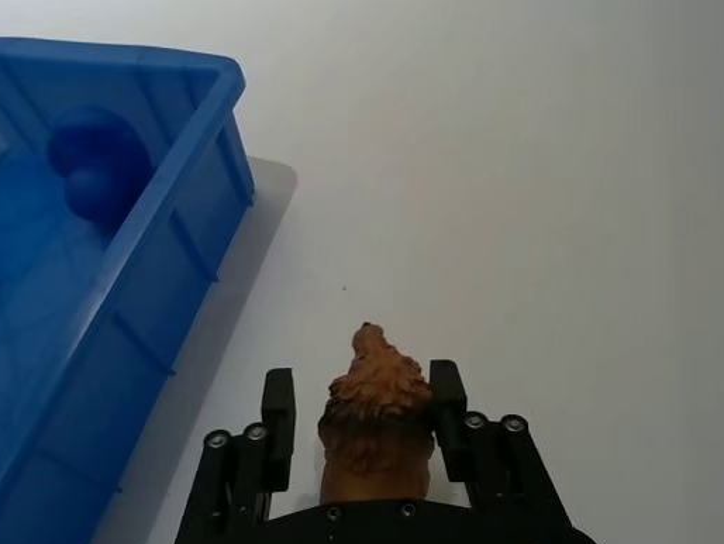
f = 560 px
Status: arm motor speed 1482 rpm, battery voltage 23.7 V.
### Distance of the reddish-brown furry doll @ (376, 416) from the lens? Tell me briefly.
It's 6.3 in away.

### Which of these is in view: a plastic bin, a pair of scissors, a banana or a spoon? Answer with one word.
Bin

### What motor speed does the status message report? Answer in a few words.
1482 rpm

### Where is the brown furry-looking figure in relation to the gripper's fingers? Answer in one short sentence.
The brown figure is between the two fingers of the gripper.

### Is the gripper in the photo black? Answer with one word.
Yes

